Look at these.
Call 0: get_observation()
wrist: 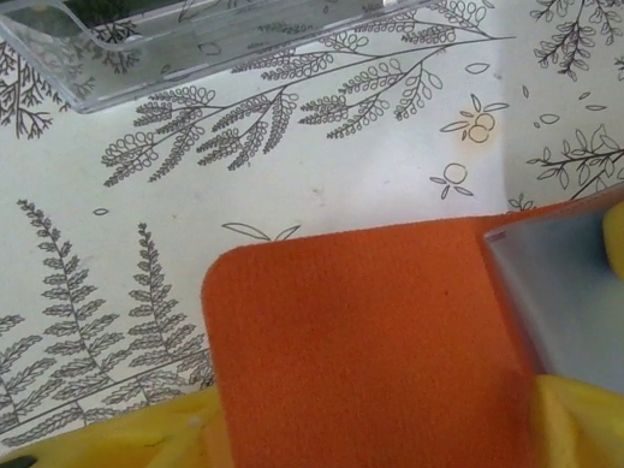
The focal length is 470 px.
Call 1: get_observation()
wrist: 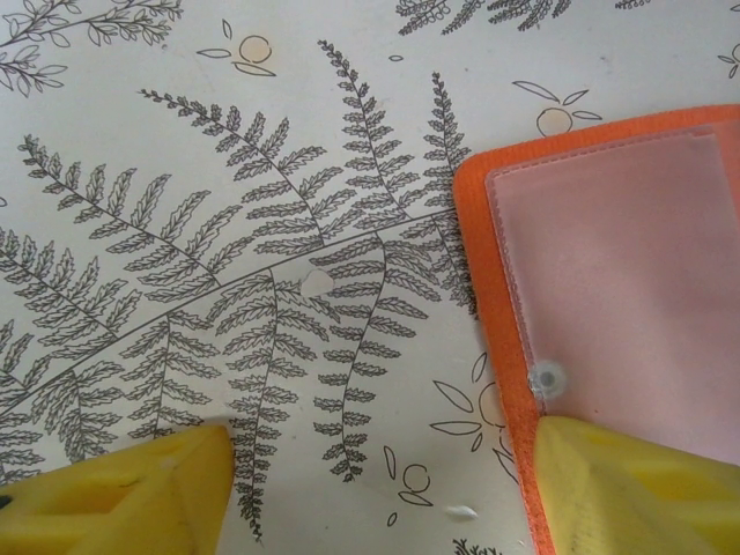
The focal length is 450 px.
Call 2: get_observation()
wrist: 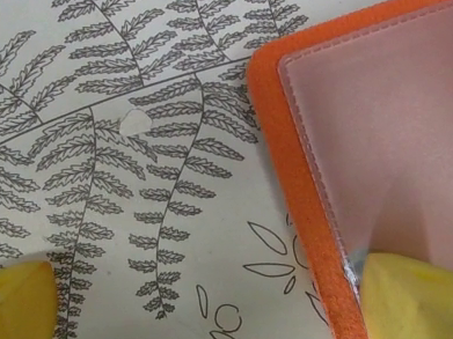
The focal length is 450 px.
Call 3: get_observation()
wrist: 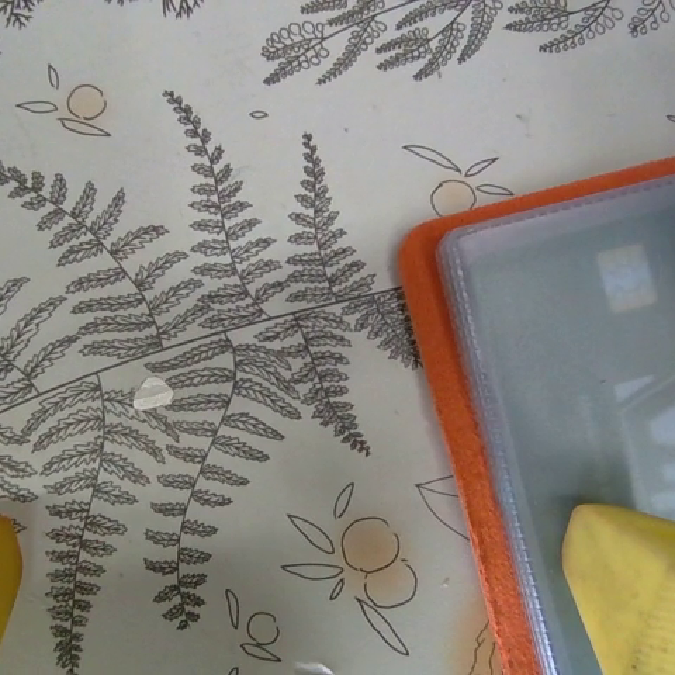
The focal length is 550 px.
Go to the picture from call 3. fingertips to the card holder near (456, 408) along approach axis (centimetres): 1.5
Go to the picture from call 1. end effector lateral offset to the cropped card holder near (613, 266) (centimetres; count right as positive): 5.2
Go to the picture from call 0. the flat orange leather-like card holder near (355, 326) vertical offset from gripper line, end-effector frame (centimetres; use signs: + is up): 1.0
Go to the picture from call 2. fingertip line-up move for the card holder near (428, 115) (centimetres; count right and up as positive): (4.7, 3.0)
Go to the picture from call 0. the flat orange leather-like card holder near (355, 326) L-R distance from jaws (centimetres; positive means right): -0.8
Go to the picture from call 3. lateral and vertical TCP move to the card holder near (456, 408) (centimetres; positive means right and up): (3.0, 1.7)
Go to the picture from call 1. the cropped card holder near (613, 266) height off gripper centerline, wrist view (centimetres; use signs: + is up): 3.0
